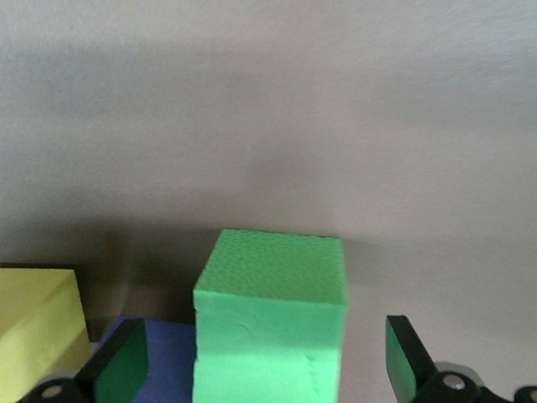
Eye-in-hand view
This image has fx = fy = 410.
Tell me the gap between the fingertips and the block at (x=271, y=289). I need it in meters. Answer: 0.019
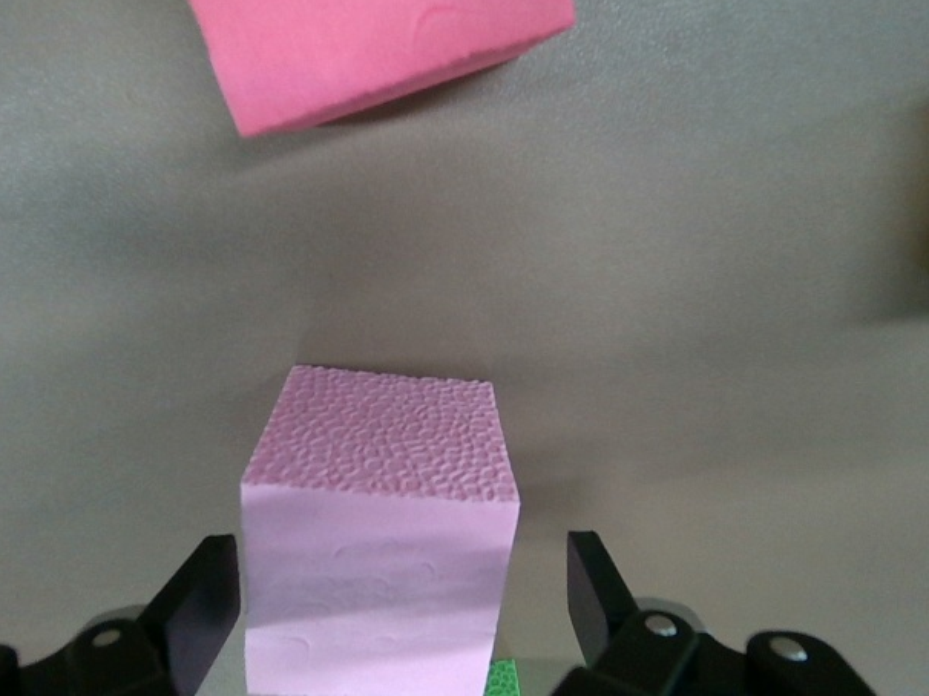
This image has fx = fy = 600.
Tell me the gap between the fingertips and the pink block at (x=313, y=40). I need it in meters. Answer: 0.127
